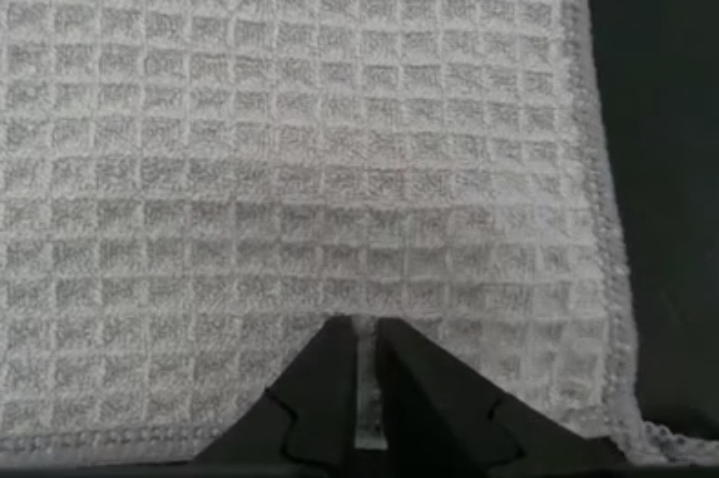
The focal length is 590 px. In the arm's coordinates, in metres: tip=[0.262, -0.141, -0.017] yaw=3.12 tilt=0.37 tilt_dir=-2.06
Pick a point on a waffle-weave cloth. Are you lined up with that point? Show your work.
Waffle-weave cloth: pixel (165, 168)
Spot straight below the gripper: (363, 345)
Offset right in the image: about -0.038 m
Offset up in the image: about 0.033 m
Image right, in the arm's axes = (cos(yaw), sin(yaw)) = (cos(3.12), sin(3.12)) = (-1.000, 0.022)
Image up, in the arm's axes = (-sin(yaw), cos(yaw)) = (-0.022, -1.000)
Move = offset right * image right + offset up * image up = -0.038 * (-1.000, 0.022) + 0.033 * (-0.022, -1.000) = (0.037, -0.034) m
Goal = tip + move = (0.262, -0.141) + (0.037, -0.034) = (0.299, -0.175) m
Distance to move = sqrt(0.037^2 + (-0.034)^2) = 0.050 m
Lined up (within 0.02 m)? 0.050 >= 0.02, so no
